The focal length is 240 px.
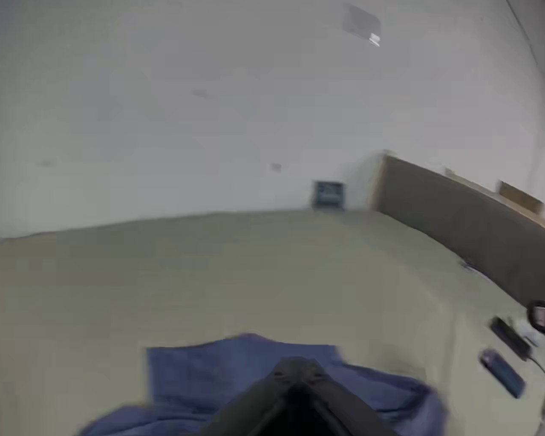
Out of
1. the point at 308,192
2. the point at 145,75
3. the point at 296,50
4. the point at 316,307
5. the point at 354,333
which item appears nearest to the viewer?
the point at 354,333

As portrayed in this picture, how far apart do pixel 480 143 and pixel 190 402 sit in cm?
260.3

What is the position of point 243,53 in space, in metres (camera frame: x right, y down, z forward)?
(-0.130, -0.644, 0.815)

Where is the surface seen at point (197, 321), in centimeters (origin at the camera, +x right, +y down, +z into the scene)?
(-15.5, 20.1, 43.9)

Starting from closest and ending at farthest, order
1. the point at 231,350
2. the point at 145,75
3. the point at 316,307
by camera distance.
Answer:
the point at 231,350 → the point at 316,307 → the point at 145,75

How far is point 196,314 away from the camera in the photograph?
45.9 centimetres

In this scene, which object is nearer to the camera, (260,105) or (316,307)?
(316,307)

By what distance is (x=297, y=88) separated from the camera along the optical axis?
951 mm

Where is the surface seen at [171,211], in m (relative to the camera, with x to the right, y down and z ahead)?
(-0.415, -0.038, 0.947)

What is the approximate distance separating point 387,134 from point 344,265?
91.3 cm

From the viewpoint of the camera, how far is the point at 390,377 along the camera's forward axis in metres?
0.318

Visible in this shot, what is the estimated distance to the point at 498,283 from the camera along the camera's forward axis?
1.953 feet

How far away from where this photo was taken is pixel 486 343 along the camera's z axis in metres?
0.385

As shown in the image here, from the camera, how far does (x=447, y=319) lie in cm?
47.2

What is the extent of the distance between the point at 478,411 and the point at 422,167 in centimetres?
100.9

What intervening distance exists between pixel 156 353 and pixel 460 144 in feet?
7.244

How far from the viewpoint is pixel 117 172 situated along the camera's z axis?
807mm

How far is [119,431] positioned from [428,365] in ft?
1.837

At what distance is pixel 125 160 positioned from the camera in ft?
2.645

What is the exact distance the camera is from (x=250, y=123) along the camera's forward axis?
0.944 meters

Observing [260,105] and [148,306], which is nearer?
[148,306]

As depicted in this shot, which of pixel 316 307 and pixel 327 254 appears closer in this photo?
pixel 316 307

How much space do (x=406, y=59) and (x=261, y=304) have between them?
56.96 inches
